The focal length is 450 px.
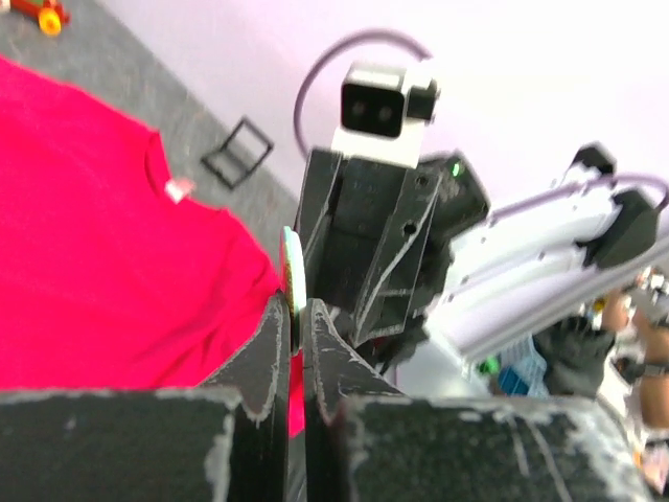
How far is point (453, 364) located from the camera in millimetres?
876

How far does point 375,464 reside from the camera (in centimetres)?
3.1

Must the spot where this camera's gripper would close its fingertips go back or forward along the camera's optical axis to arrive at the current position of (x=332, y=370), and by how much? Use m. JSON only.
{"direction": "back", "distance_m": 0.062}

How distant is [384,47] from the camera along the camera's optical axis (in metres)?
0.74

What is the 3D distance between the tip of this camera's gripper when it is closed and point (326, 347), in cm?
5.1

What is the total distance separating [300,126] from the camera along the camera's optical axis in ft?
2.69

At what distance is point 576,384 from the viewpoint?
2.980ft

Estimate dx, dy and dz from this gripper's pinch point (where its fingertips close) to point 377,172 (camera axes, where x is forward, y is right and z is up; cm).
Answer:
(14.7, 3.9, 7.0)

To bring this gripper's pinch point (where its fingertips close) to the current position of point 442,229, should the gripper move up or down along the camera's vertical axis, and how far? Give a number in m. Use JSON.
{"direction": "up", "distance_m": 0.036}

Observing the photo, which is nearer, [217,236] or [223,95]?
[217,236]

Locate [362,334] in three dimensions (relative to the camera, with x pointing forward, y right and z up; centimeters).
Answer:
(23.0, 1.4, -4.2)

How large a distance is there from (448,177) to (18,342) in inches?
14.61

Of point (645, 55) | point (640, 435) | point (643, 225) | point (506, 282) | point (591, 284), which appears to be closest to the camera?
point (643, 225)

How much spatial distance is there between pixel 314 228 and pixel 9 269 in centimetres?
29.8

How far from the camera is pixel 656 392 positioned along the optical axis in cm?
144.9

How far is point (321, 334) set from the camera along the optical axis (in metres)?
0.11

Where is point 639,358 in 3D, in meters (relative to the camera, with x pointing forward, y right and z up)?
(1.461, 0.948, -0.335)

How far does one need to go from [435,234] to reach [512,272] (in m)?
0.19

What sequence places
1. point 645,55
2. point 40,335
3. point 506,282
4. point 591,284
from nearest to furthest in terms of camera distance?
point 40,335, point 506,282, point 645,55, point 591,284

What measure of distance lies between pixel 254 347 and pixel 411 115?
9.19 inches

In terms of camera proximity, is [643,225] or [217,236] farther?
[217,236]

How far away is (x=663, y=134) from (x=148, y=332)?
2.507 feet

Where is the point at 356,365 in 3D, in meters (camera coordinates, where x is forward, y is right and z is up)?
(0.090, 0.004, -0.023)

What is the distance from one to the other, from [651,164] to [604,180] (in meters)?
0.35

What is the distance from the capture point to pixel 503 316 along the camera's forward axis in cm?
88.1

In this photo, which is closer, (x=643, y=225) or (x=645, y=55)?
(x=643, y=225)

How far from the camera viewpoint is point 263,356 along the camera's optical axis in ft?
0.31
